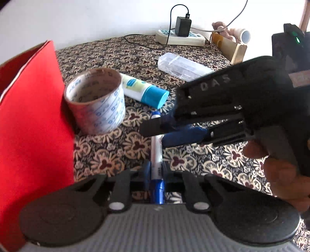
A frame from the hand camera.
The distance between the lens and the spot at pixel <255, 162> is 18.0 cm.
Of the two, the blue cap located at <155, 97> and the patterned tabletop located at <108, 153>, the farther is the blue cap.
Given the black charger located at <183, 26> and the spot at pixel <61, 79>, the farther one from the lens is the black charger located at <183, 26>.
The straight-line distance between the power strip located at <181, 38> and the blue cap located at <155, 97> is 31.4 cm.
